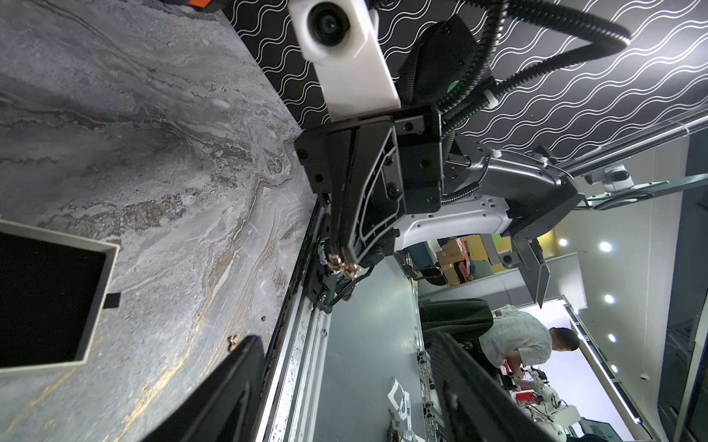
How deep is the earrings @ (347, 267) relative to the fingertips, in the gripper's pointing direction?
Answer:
38 millimetres more.
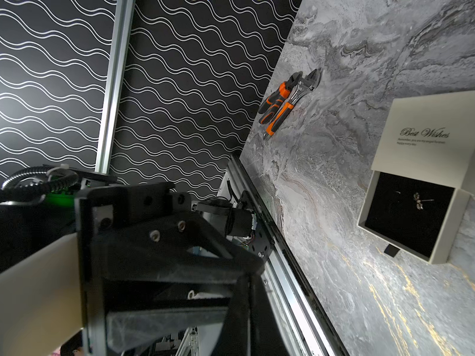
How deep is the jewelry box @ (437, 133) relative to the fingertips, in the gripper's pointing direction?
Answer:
120 millimetres more.
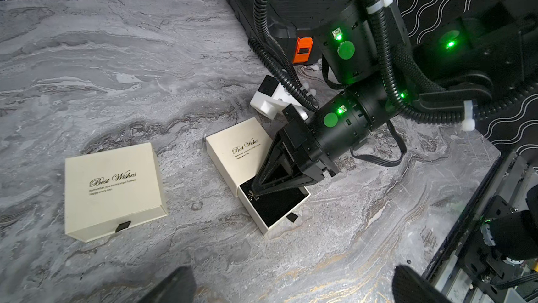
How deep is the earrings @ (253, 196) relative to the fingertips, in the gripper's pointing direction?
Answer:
160 millimetres more.
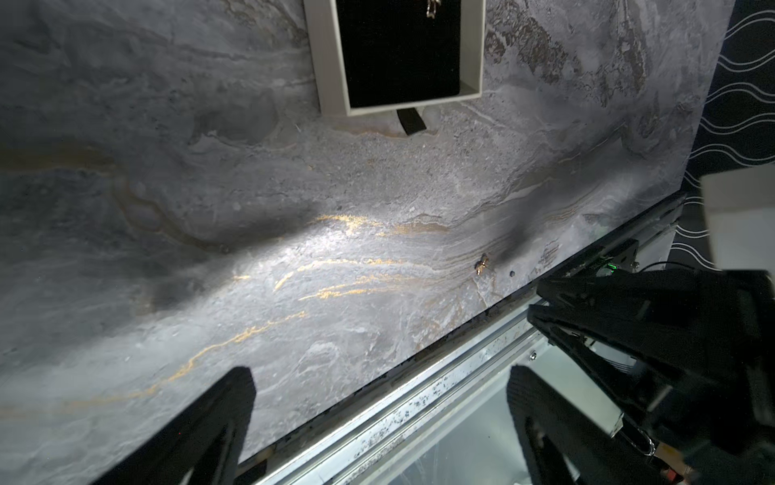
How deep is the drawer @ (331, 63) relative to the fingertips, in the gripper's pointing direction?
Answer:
57 millimetres more.
